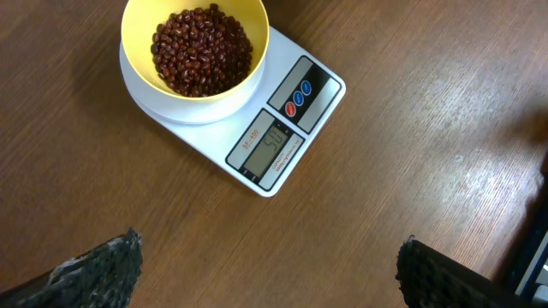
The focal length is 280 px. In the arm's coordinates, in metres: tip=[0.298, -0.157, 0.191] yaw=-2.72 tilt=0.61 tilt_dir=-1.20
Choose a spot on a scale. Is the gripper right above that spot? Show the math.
Scale: pixel (208, 139)
Spot straight below the gripper: (265, 214)
Gap right in the picture ≈ -0.059 m
Gap up in the picture ≈ 0.074 m
Picture right, in the arm's axes = (cos(yaw), sin(yaw)) = (cos(-2.72), sin(-2.72)) = (-0.912, -0.409)
Picture up, in the arm's axes = (-sin(yaw), cos(yaw)) = (0.409, -0.912)
Move = gap right * picture right + gap up * picture up = -0.059 * (-0.912, -0.409) + 0.074 * (0.409, -0.912) = (0.084, -0.043) m
Target = tip + move = (0.298, -0.157) + (0.084, -0.043) = (0.382, -0.200) m
Distance to move = sqrt(0.084^2 + (-0.043)^2) = 0.094 m
Lined up (within 0.02 m)? 0.094 >= 0.02, so no
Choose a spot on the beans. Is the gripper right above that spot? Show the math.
Beans: pixel (203, 47)
Spot straight below the gripper: (265, 214)
Gap right in the picture ≈ -0.062 m
Gap up in the picture ≈ 0.156 m
Picture right, in the arm's axes = (cos(yaw), sin(yaw)) = (cos(-2.72), sin(-2.72)) = (-0.912, -0.409)
Picture up, in the arm's axes = (-sin(yaw), cos(yaw)) = (0.409, -0.912)
Move = gap right * picture right + gap up * picture up = -0.062 * (-0.912, -0.409) + 0.156 * (0.409, -0.912) = (0.120, -0.117) m
Target = tip + move = (0.298, -0.157) + (0.120, -0.117) = (0.418, -0.274) m
Distance to move = sqrt(0.120^2 + (-0.117)^2) = 0.168 m
Lined up (within 0.02 m)? 0.168 >= 0.02, so no
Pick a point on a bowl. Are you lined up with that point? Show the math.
Bowl: pixel (135, 43)
Spot straight below the gripper: (265, 214)
Gap right in the picture ≈ -0.115 m
Gap up in the picture ≈ 0.148 m
Picture right, in the arm's axes = (cos(yaw), sin(yaw)) = (cos(-2.72), sin(-2.72)) = (-0.912, -0.409)
Picture up, in the arm's axes = (-sin(yaw), cos(yaw)) = (0.409, -0.912)
Move = gap right * picture right + gap up * picture up = -0.115 * (-0.912, -0.409) + 0.148 * (0.409, -0.912) = (0.165, -0.088) m
Target = tip + move = (0.298, -0.157) + (0.165, -0.088) = (0.463, -0.245) m
Distance to move = sqrt(0.165^2 + (-0.088)^2) = 0.187 m
Lined up (within 0.02 m)? 0.187 >= 0.02, so no
